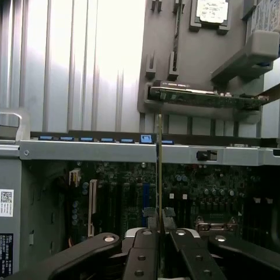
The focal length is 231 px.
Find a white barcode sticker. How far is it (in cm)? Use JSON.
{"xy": [6, 202], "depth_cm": 21.4}
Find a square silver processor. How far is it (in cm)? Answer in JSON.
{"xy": [211, 10], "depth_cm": 36.2}
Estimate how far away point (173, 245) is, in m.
0.097
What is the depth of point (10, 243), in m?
0.215
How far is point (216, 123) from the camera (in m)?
0.392
